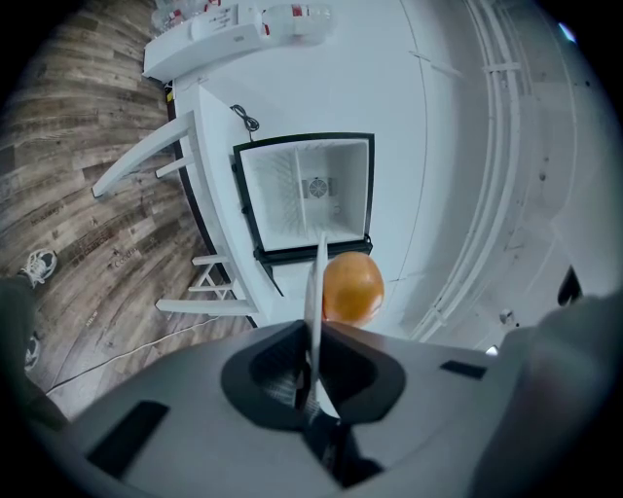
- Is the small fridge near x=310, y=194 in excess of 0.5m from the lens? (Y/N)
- Y
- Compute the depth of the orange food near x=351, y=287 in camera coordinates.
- 0.146m
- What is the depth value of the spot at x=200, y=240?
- 1.112m
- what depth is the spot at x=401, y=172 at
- 1.087m
